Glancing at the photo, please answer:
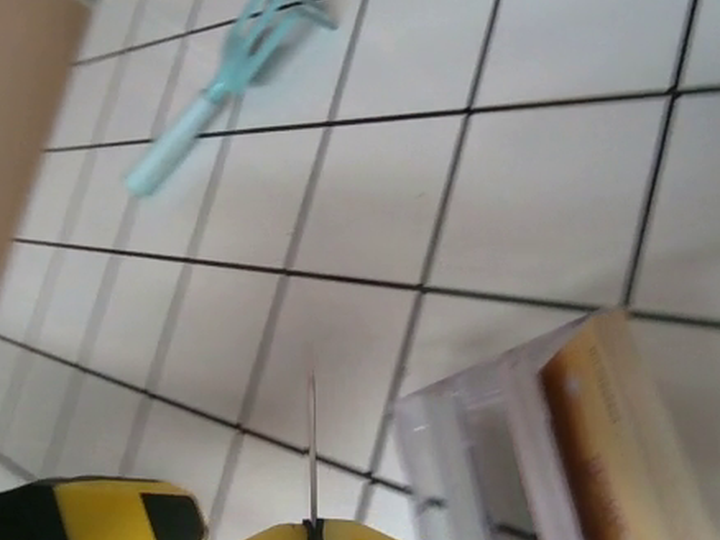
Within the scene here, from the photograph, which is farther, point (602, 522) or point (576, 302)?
point (576, 302)

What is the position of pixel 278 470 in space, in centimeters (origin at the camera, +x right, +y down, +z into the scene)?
(-4.6, 11.3, 35.6)

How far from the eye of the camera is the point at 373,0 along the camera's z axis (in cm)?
43.4

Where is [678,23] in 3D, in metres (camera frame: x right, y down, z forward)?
(0.140, -0.108, 0.308)

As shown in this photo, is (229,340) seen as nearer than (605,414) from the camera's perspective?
No

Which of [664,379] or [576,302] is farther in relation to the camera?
[576,302]

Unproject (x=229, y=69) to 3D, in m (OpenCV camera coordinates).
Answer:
(-0.093, -0.141, 0.465)

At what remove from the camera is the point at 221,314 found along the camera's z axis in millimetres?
426

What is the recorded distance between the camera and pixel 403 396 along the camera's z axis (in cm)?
31.8

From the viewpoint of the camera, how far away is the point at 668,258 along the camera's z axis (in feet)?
0.91

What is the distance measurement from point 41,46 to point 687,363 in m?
0.75

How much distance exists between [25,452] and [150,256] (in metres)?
0.21

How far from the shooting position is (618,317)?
20.9 cm

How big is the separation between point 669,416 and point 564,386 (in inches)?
2.27

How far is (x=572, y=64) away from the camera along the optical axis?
33.3 centimetres

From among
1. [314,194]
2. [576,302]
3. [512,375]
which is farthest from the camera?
[314,194]

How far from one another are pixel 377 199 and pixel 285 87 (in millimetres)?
134

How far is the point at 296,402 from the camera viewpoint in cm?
36.4

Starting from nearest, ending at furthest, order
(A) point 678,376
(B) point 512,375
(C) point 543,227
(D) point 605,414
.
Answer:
(D) point 605,414 → (B) point 512,375 → (A) point 678,376 → (C) point 543,227

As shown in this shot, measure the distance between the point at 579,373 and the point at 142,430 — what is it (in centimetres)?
32.3

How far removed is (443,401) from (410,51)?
0.767 feet

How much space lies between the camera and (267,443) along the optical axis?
36.7cm

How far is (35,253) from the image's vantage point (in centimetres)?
61.5
